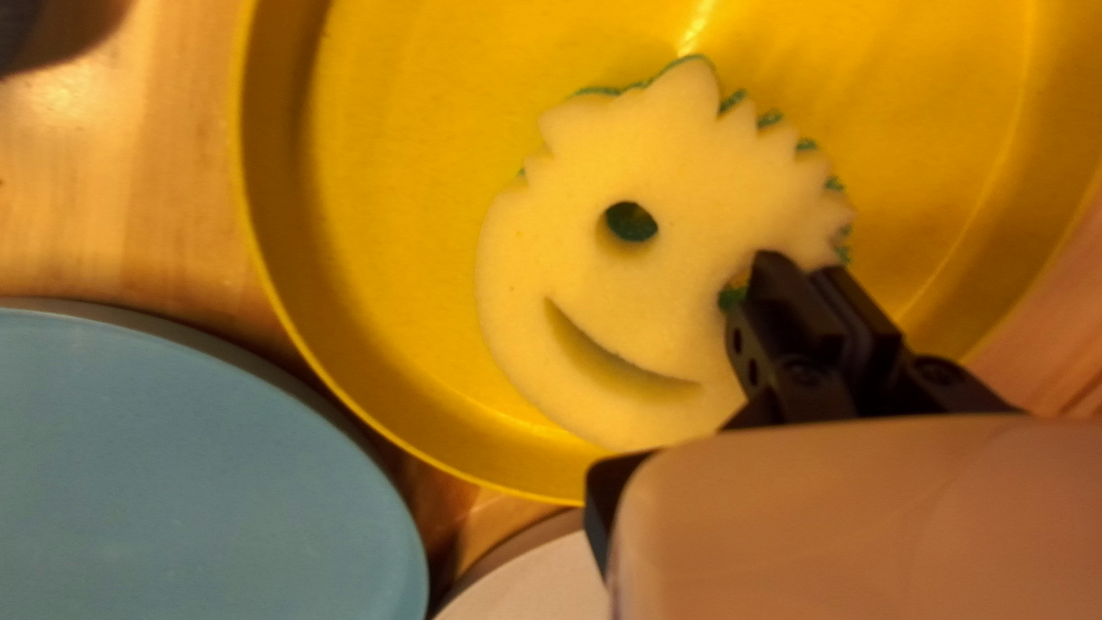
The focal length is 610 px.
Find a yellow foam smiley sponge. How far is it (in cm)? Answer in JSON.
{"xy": [675, 183], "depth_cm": 14.4}
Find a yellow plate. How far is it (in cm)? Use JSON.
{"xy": [939, 89], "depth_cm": 18.6}
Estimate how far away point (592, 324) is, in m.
0.158
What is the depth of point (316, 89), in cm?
16.6
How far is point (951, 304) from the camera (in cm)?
21.8
